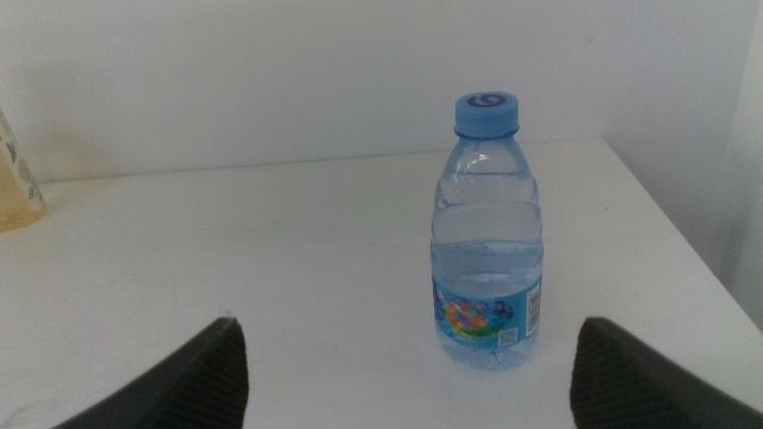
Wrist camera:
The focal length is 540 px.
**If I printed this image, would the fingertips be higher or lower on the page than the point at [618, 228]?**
Lower

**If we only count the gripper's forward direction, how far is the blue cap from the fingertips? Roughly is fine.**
Approximately 0.15 m

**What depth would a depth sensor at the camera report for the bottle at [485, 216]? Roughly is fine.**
Approximately 0.28 m

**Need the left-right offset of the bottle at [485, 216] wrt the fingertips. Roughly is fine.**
0.05 m right

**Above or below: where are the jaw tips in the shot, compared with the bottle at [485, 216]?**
Below

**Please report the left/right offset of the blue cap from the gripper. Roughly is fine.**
0.04 m right

